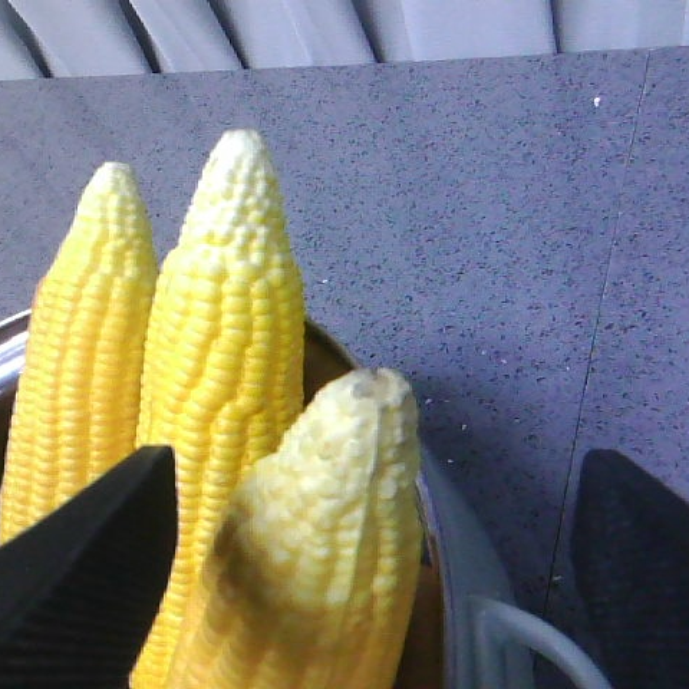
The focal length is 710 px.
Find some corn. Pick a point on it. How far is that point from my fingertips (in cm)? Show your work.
Where the fingertips would meet: at (382, 500), depth ≈ 12.0 cm
Corn: at (300, 606), depth ≈ 12.9 cm
Forward = object depth - fingertip depth = 12.9 - 12.0 = 0.9 cm
Right of the fingertips ≈ -1.5 cm
Down from the fingertips ≈ 2.1 cm
Straight-line distance = sqrt(forward^2 + right^2 + down^2) = sqrt(0.9^2 + (-1.5)^2 + 2.1^2) = 2.7 cm
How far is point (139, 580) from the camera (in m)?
0.101
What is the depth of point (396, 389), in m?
0.117
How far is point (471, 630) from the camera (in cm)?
16.2
